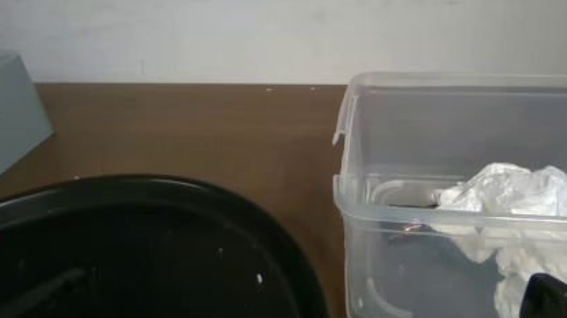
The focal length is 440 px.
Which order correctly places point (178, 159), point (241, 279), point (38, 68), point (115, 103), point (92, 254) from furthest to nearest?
point (38, 68) → point (115, 103) → point (178, 159) → point (92, 254) → point (241, 279)

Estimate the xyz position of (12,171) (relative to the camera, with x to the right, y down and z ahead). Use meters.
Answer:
(-0.289, 0.012, 0.489)

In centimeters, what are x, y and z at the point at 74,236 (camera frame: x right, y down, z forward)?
(-17.3, 6.4, 38.1)

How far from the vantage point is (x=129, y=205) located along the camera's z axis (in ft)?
1.347

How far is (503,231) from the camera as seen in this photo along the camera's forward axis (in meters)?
0.209

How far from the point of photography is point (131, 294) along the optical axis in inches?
12.76

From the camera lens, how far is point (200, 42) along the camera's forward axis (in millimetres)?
624

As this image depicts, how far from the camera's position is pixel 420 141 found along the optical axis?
386 millimetres

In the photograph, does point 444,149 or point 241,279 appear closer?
point 241,279

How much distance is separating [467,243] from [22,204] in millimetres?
373

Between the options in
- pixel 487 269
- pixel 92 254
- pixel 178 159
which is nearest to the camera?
pixel 487 269

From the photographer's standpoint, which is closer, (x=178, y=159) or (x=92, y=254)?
(x=92, y=254)

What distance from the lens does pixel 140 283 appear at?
33.2 cm

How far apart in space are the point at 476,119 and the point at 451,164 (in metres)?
0.050

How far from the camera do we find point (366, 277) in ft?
0.917

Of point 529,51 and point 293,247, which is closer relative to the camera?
point 293,247

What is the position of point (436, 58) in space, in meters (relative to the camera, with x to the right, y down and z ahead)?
(0.207, -0.136, 0.579)

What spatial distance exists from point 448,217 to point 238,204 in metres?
0.200

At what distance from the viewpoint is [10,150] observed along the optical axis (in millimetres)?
496

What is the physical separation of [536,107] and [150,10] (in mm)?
496

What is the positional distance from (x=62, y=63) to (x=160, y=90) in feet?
0.551

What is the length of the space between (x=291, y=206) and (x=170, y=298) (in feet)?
0.423

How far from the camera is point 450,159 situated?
1.288 ft
